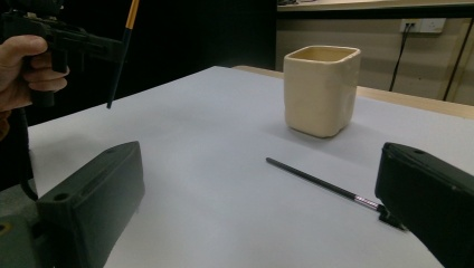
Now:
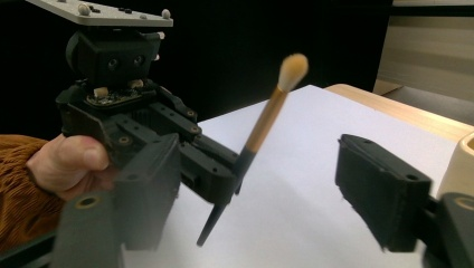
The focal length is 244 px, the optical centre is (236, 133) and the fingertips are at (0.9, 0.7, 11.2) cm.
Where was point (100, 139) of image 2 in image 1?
[39, 34]
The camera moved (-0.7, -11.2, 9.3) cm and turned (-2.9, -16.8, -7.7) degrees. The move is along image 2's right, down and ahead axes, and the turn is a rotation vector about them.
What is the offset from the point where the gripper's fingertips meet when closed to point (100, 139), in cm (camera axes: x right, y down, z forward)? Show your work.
Same point in image 1: (39, 34)
Lens distortion: small
Corrected for the turn = (39, 34) rotated by (2.9, 16.8, 7.7) degrees = (147, 18)
Parallax in y = 18 - 139 = -121 px
Pixels from centre = 18 - 133 = -115 px
Depth = (focal length * move down - pixels from centre * move ahead) / parallax = (244 * (-11.2) - (-115) * 9.3) / (-121) = (-2732.8 - (-1069.5)) / (-121) = -1663.3 / (-121) = 13.7 cm
Right of the camera = (x - centre x) * depth / focal length = (100 - 236) * 13.7 / 244 = -7.6 cm
Down from the camera = (y - centre y) * depth / focal length = (139 - 133) * 13.7 / 244 = 0.3 cm
Offset = (right, down, depth) - fingertips = (-7.6, 0.3, 13.7) - (0.9, 0.7, 11.2) = (-8.5, -0.4, 2.5) cm
Would the fingertips close on that exact spot? no
